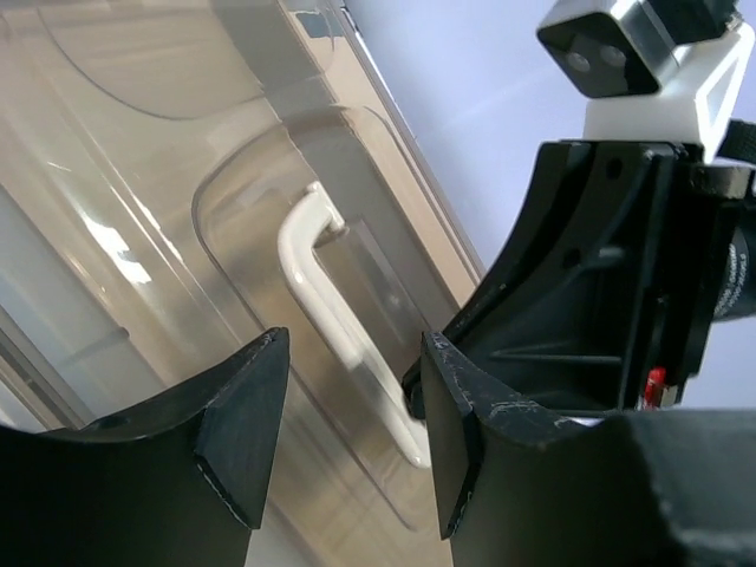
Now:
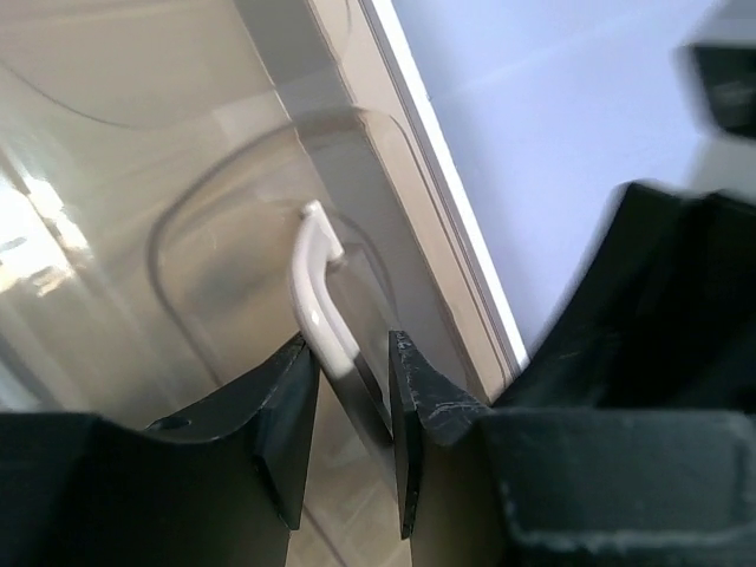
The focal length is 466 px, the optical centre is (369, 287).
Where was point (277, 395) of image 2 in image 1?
on the gripper
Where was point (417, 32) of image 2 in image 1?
[398, 80]
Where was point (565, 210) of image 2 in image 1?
hidden
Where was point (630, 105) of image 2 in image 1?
hidden
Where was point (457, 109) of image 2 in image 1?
[442, 145]
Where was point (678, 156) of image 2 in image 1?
hidden
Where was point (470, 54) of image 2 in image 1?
[448, 95]
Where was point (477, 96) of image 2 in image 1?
[459, 131]
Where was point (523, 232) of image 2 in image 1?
hidden
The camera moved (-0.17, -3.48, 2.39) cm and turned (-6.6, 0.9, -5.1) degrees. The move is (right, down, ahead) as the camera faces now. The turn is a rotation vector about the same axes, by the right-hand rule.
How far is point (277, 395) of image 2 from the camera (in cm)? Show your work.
Match in image 1: it moves with the camera, so can't triangulate
Estimated depth ≈ 9.8 cm
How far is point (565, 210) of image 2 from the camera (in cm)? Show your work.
Match in image 1: hidden, so can't triangulate
Estimated depth ≈ 66.6 cm
